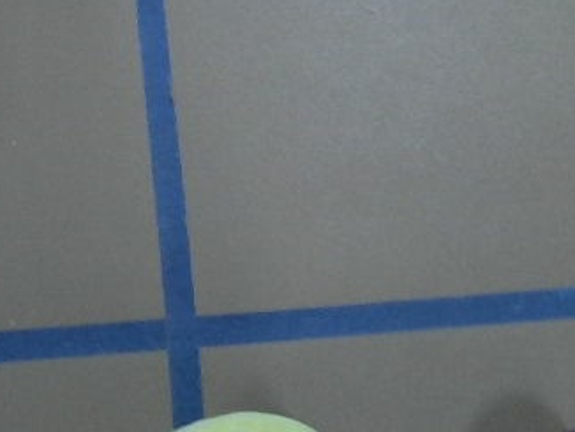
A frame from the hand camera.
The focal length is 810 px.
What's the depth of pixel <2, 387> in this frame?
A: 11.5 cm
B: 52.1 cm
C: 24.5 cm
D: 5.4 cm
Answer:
C
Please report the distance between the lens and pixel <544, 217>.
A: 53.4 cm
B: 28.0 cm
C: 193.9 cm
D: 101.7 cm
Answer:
B
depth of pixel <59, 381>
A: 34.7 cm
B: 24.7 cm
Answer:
B
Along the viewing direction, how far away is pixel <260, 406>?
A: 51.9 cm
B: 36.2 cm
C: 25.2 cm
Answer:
C
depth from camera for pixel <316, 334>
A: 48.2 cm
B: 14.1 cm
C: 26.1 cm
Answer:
C
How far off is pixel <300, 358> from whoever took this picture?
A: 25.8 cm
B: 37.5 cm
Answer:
A
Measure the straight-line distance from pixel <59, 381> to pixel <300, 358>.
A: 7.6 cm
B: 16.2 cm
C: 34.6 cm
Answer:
A
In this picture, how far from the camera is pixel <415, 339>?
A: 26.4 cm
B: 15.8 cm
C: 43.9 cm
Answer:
A
